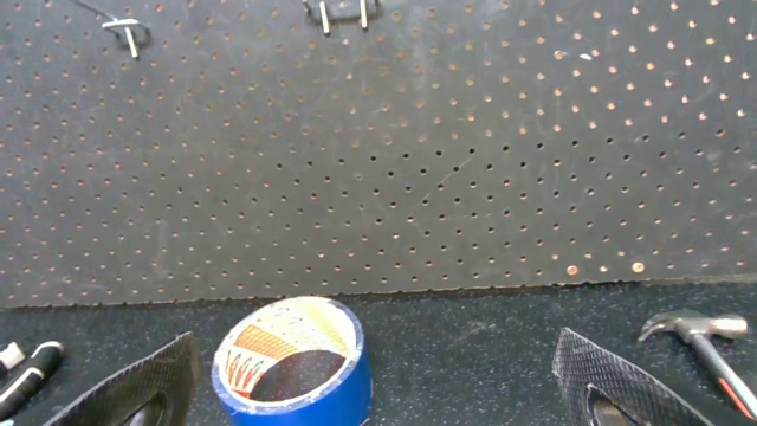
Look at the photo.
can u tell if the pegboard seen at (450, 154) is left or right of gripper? right
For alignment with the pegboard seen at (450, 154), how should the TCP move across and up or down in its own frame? 2.1 inches to the right, then 1.0 inches down
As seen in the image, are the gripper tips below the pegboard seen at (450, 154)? yes
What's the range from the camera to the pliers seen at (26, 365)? about 11.9 inches
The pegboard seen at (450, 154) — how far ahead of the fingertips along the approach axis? about 8.5 inches
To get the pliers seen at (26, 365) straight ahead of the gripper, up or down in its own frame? down
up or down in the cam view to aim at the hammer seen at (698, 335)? down
